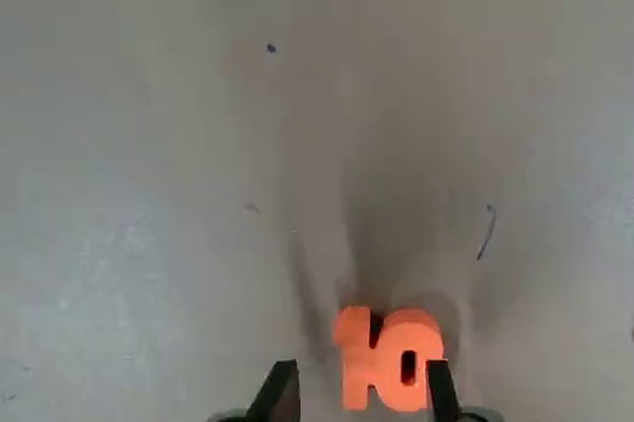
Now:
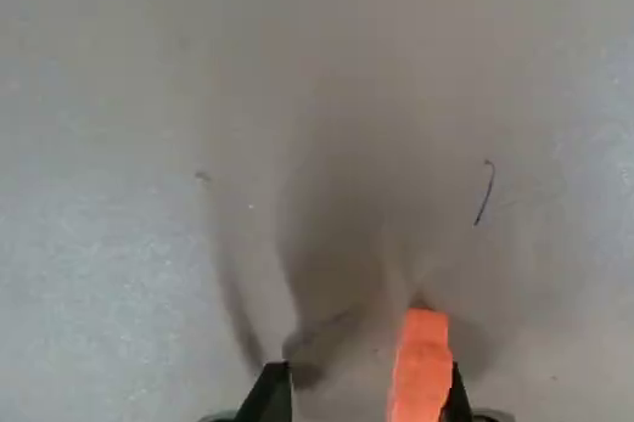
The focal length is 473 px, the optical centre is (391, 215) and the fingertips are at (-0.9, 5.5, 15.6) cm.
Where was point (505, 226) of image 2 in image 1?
[503, 262]
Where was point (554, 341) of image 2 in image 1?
[542, 362]
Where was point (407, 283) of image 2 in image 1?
[422, 305]
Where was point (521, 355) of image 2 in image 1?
[514, 372]
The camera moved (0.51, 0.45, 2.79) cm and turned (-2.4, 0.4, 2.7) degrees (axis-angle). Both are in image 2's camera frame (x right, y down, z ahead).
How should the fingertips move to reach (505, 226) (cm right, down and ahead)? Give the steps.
In image 1: (503, 262)
Lens distortion: small
With the camera's turn undone = (503, 262) rotated by (2.4, -0.4, -2.7) degrees = (501, 237)
Shift in y = 237 - 226 = 11 px
Pixels from centre = 237 - 215 = 22 px
Depth = (focal length * move down - pixels from centre * move ahead) / shift = (473 * 0.45 - 22 * 2.79) / 11 = (212.85 - 61.38) / 11 = 151.47 / 11 = 13.8 cm
Right of the camera = (x - centre x) * depth / focal length = (505 - 391) * 13.8 / 473 = 3.3 cm
Down from the camera = (y - centre y) * depth / focal length = (226 - 215) * 13.8 / 473 = 0.3 cm
Offset = (right, down, depth) - fingertips = (3.3, 0.3, 13.8) - (-0.9, 5.5, 15.6) = (4.2, -5.2, -1.8) cm
Between the fingers? no
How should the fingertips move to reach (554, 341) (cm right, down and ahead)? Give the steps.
In image 1: (542, 362)
Lens distortion: small
With the camera's turn undone = (542, 362) rotated by (2.4, -0.4, -2.7) degrees = (543, 333)
Shift in x = 543 - 554 = -11 px
Pixels from centre = 543 - 391 = 152 px
Depth = (focal length * move right - pixels from centre * move ahead) / shift = (473 * 0.51 - 152 * 2.79) / (-11) = (241.23 - 424.08) / (-11) = -182.85 / (-11) = 16.6 cm
Right of the camera = (x - centre x) * depth / focal length = (554 - 391) * 16.6 / 473 = 5.7 cm
Down from the camera = (y - centre y) * depth / focal length = (341 - 215) * 16.6 / 473 = 4.4 cm
Offset = (right, down, depth) - fingertips = (5.7, 4.4, 16.6) - (-0.9, 5.5, 15.6) = (6.6, -1.1, 1.0) cm
Between the fingers? no
